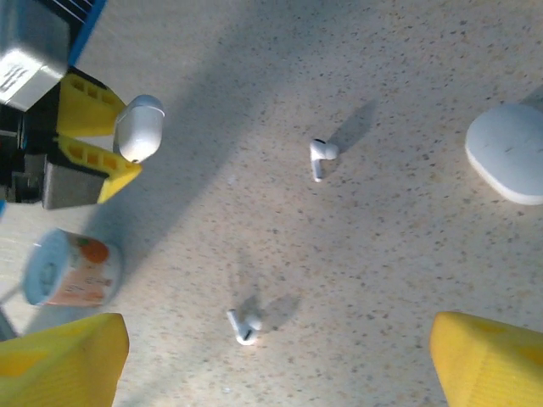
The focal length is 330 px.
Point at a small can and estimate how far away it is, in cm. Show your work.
Position in the image: (72, 267)
Opposite edges: (27, 262), (119, 286)
Size in the image = sqrt((119 - 27)**2 + (286 - 262)**2) = 95 px
True size ~ 9.4 cm
Depth = focal length * true size / size in the image = 330 * 9.4 / 95 = 32.7 cm
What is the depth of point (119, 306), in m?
0.34
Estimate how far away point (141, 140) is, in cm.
22.7
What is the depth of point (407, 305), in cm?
20.5
